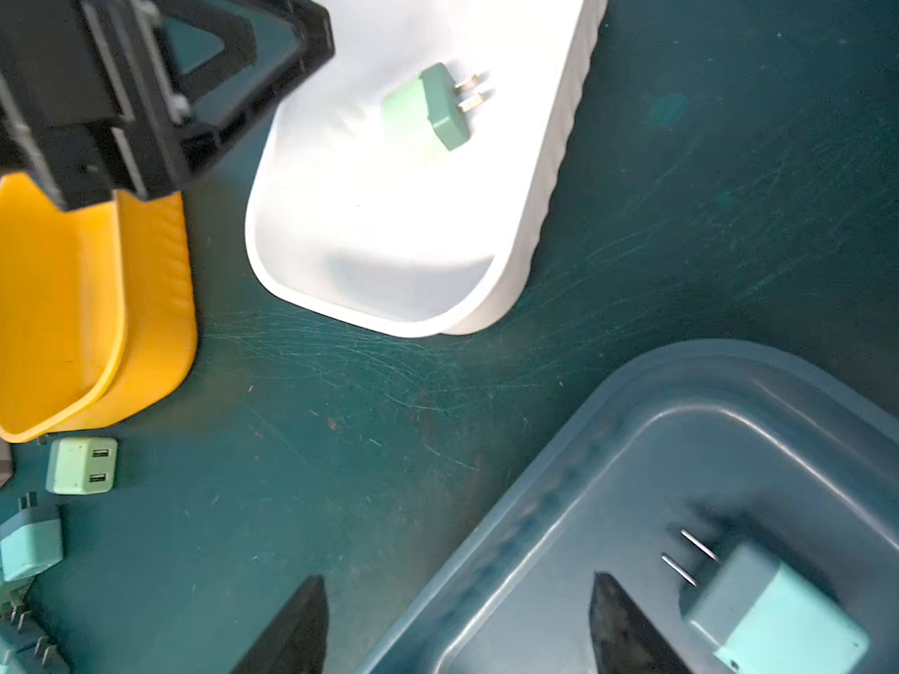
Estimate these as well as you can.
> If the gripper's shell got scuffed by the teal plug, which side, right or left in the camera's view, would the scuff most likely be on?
Right
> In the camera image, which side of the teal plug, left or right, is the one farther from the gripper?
Right
